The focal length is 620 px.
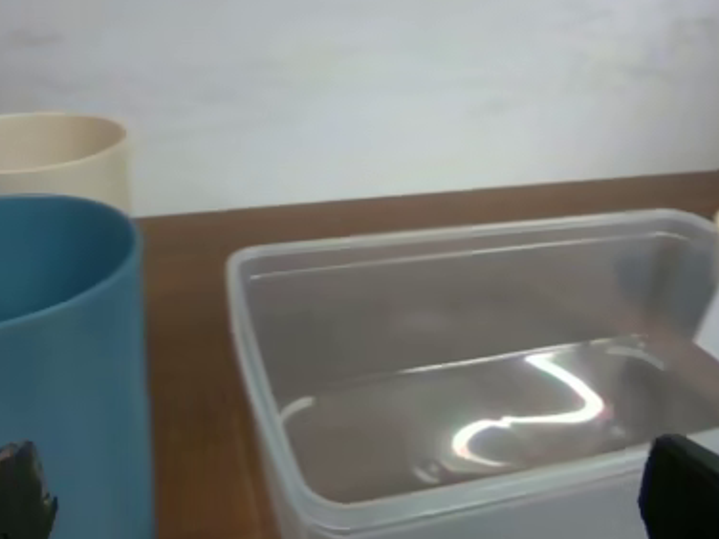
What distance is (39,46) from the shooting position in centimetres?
51.5

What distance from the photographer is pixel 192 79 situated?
56.9cm

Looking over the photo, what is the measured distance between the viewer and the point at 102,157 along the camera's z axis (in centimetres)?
26.4

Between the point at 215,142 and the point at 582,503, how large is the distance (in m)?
0.484

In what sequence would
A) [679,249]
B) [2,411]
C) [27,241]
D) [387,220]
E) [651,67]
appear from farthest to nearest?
[651,67], [387,220], [679,249], [27,241], [2,411]

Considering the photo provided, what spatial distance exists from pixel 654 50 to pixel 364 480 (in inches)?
25.28

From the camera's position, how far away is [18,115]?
0.311 metres

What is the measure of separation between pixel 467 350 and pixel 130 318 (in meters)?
0.270

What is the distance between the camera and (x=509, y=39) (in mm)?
657

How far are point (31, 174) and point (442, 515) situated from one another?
0.205 meters

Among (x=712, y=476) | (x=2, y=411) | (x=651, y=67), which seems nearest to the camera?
(x=712, y=476)

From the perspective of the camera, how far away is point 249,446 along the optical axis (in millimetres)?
351

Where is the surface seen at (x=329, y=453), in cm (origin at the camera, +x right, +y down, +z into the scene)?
(-1.7, 10.3, 34.9)

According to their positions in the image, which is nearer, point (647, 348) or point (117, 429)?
point (117, 429)

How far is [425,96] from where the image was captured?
0.656m

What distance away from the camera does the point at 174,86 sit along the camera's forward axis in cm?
56.7

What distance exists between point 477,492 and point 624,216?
0.875ft

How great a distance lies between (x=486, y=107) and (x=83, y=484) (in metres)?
0.596

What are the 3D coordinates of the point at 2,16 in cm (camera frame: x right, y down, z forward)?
(-29.3, -20.8, 49.6)

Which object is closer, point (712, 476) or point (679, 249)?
point (712, 476)

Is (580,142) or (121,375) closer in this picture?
(121,375)

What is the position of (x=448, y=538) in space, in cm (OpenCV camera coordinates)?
(3.1, 9.4, 21.9)

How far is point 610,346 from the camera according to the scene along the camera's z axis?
0.450 m
